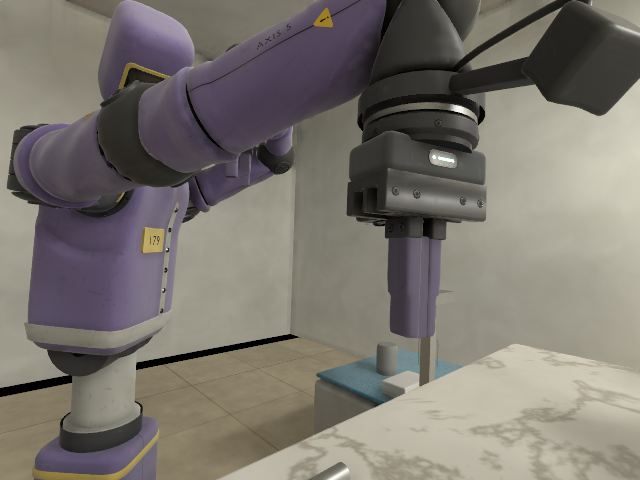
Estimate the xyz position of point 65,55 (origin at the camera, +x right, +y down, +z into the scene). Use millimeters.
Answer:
(-2029, -1471, 2854)

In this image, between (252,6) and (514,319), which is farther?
(252,6)

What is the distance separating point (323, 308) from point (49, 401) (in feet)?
8.168

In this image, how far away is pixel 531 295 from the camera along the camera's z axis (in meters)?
2.506

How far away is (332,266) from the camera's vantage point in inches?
155.58

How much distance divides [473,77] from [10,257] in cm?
343.6

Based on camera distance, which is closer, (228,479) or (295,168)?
(228,479)

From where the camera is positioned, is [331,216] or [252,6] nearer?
[252,6]

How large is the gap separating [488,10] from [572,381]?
118.97 inches

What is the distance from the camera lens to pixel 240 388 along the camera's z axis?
2.758 metres

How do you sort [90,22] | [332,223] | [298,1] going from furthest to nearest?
[332,223] > [90,22] > [298,1]

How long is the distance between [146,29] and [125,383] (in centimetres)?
54.4

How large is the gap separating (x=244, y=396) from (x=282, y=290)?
182.7 centimetres

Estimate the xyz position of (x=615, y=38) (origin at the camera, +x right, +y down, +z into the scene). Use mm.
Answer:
(81, -55, 98)

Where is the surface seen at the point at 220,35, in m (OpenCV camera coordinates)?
(-0.907, -1.863, 3.262)

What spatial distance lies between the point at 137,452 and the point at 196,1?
320.9 cm

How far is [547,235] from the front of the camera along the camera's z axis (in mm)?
2446

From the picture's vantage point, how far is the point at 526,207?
2.547m

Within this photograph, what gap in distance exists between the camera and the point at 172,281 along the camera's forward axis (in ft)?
2.220

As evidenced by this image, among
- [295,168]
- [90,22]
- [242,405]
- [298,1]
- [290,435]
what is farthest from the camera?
[295,168]

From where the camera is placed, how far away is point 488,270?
2.726 metres

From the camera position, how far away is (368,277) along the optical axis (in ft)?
11.732

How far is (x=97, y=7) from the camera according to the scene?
2923mm
